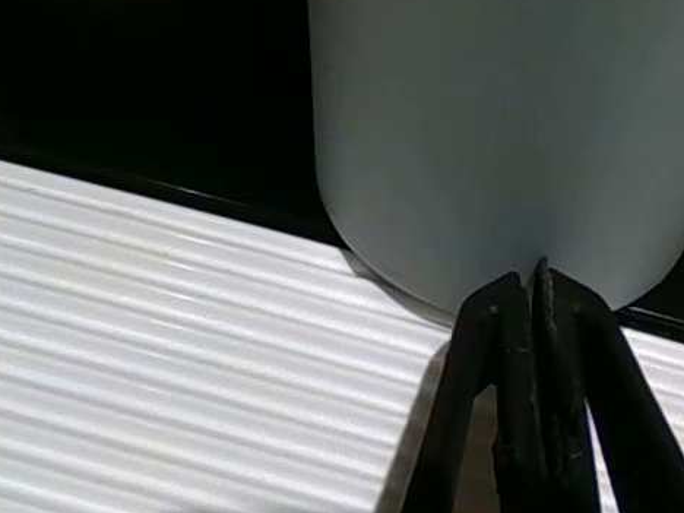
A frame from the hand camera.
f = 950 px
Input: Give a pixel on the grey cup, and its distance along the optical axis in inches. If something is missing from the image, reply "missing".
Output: (597,34), 3.8 inches
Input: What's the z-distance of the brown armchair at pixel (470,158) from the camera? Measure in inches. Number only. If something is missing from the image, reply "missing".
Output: missing
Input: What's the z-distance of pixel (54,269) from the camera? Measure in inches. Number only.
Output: 5.5
